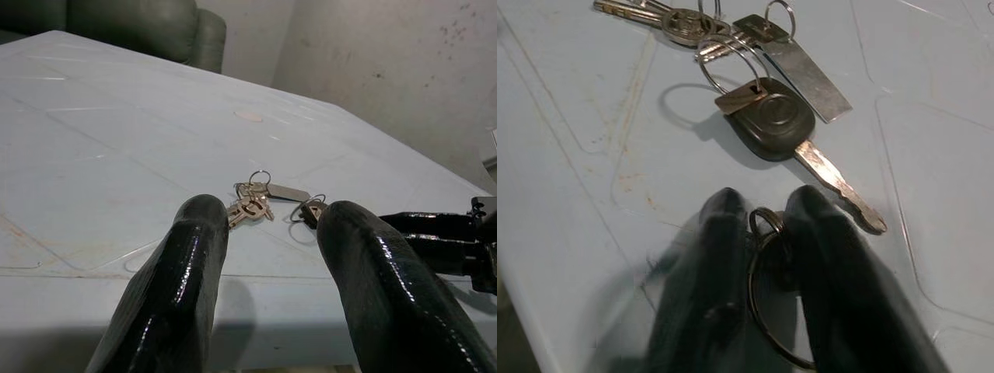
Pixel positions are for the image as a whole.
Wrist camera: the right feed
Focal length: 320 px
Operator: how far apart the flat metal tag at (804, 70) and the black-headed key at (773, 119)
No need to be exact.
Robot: 5cm
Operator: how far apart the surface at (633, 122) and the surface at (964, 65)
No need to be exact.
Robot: 20cm
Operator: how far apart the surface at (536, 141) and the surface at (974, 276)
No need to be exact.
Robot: 16cm
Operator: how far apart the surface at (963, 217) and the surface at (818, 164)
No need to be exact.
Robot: 7cm
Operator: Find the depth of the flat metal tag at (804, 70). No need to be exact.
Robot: 15cm
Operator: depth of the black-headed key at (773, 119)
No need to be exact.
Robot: 12cm
